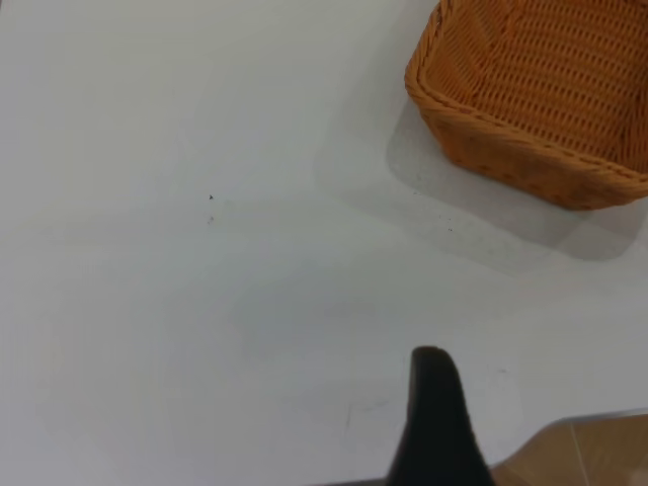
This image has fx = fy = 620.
Operator: Give me the range from the camera to the point at (409, 316). Answer in inches. No need to be exact.
Robot: 18 in
Operator: closest to cam between the point at (440, 304) and the point at (48, 143)?
Robot: the point at (440, 304)
Operator: The point at (195, 227) is less than 9 in from camera, true?
Robot: no
Operator: Where along the depth axis is the point at (74, 119), counting from the camera? Answer in inches. No need to be exact.
Robot: 22 in
Operator: Depth of the point at (558, 311) from the viewer? Answer in inches. No need to be exact.
Robot: 18 in
